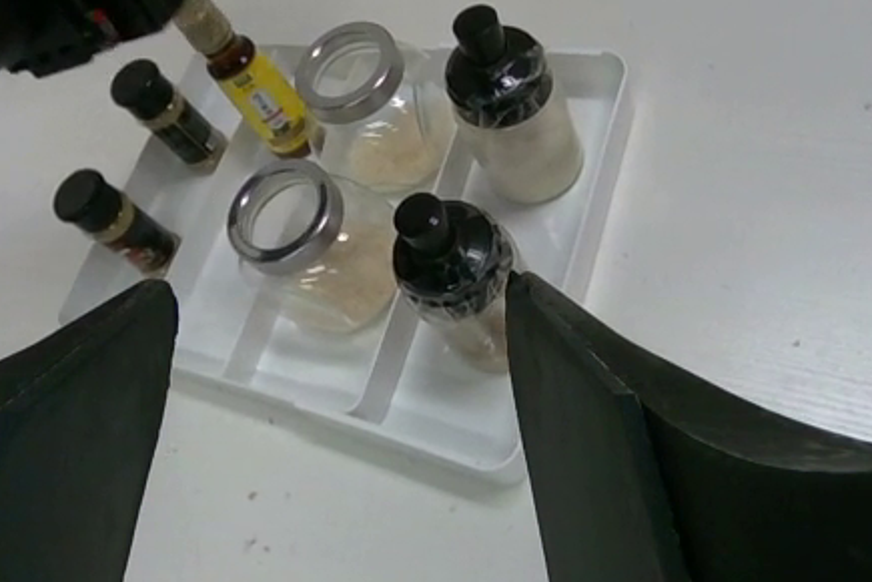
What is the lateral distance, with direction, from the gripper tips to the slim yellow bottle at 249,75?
7.2 centimetres to the left

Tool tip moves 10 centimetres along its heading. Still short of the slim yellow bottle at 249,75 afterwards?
yes

